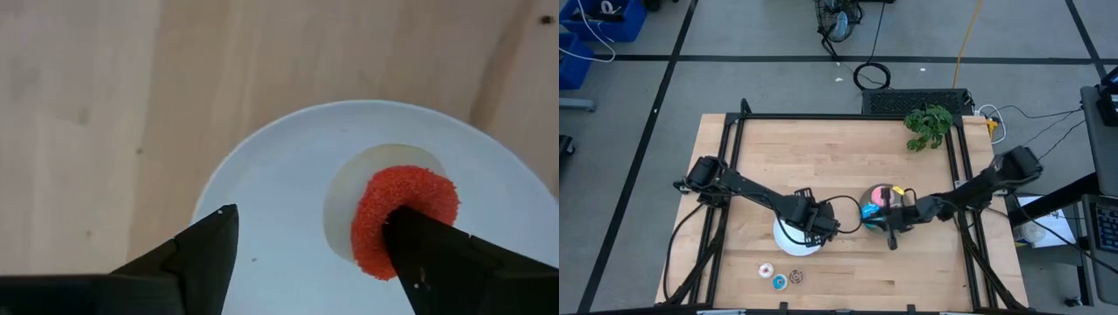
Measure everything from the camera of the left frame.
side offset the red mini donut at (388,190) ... right 2.6 cm
